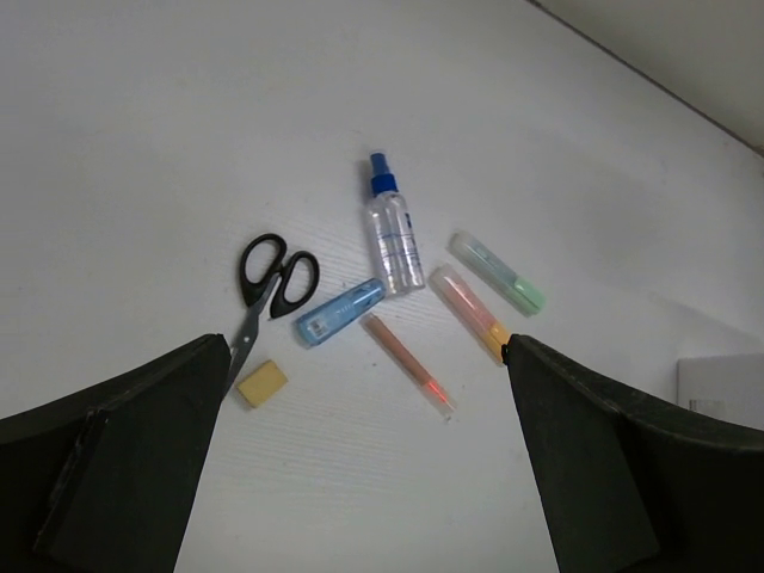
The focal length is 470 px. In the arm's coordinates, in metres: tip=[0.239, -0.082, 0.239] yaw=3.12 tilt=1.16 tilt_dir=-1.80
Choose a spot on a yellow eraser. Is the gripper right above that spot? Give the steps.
Yellow eraser: at (266, 381)
Spot straight below the gripper: (249, 376)
Error right in the picture ≈ 0.013 m
Error up in the picture ≈ -0.003 m
Picture right, in the arm's axes = (cos(yaw), sin(yaw)) = (cos(3.12), sin(3.12)) = (-1.000, 0.022)
Picture up, in the arm's axes = (-sin(yaw), cos(yaw)) = (-0.022, -1.000)
Move = error right × picture right + error up × picture up = 0.013 × (-1.000, 0.022) + (-0.003) × (-0.022, -1.000) = (-0.013, 0.003) m
New position = tip + move = (0.239, -0.082) + (-0.013, 0.003) = (0.226, -0.079) m
Distance to move = √((-0.013)² + 0.003²) = 0.013 m
Lined up (within 0.02 m)? 0.013 < 0.02, so yes
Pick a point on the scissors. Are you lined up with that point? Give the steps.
Scissors: at (256, 291)
Spot straight below the gripper: (249, 376)
Error right in the picture ≈ 0.002 m
Error up in the picture ≈ 0.066 m
Picture right, in the arm's axes = (cos(yaw), sin(yaw)) = (cos(3.12), sin(3.12)) = (-1.000, 0.022)
Picture up, in the arm's axes = (-sin(yaw), cos(yaw)) = (-0.022, -1.000)
Move = error right × picture right + error up × picture up = 0.002 × (-1.000, 0.022) + 0.066 × (-0.022, -1.000) = (-0.003, -0.066) m
New position = tip + move = (0.239, -0.082) + (-0.003, -0.066) = (0.236, -0.148) m
Distance to move = √((-0.003)² + (-0.066)²) = 0.066 m
Lined up (within 0.02 m)? 0.066 ≥ 0.02, so no
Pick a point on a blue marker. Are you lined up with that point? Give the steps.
Blue marker: at (325, 321)
Spot straight below the gripper: (249, 376)
Error right in the picture ≈ 0.056 m
Error up in the picture ≈ 0.044 m
Picture right, in the arm's axes = (cos(yaw), sin(yaw)) = (cos(3.12), sin(3.12)) = (-1.000, 0.022)
Picture up, in the arm's axes = (-sin(yaw), cos(yaw)) = (-0.022, -1.000)
Move = error right × picture right + error up × picture up = 0.056 × (-1.000, 0.022) + 0.044 × (-0.022, -1.000) = (-0.057, -0.043) m
New position = tip + move = (0.239, -0.082) + (-0.057, -0.043) = (0.182, -0.125) m
Distance to move = √((-0.057)² + (-0.043)²) = 0.071 m
Lined up (within 0.02 m)? 0.071 ≥ 0.02, so no
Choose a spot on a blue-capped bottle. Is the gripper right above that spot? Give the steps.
Blue-capped bottle: at (388, 220)
Spot straight below the gripper: (249, 376)
Error right in the picture ≈ 0.107 m
Error up in the picture ≈ 0.135 m
Picture right, in the arm's axes = (cos(yaw), sin(yaw)) = (cos(3.12), sin(3.12)) = (-1.000, 0.022)
Picture up, in the arm's axes = (-sin(yaw), cos(yaw)) = (-0.022, -1.000)
Move = error right × picture right + error up × picture up = 0.107 × (-1.000, 0.022) + 0.135 × (-0.022, -1.000) = (-0.110, -0.133) m
New position = tip + move = (0.239, -0.082) + (-0.110, -0.133) = (0.129, -0.215) m
Distance to move = √((-0.110)² + (-0.133)²) = 0.173 m
Lined up (within 0.02 m)? 0.173 ≥ 0.02, so no
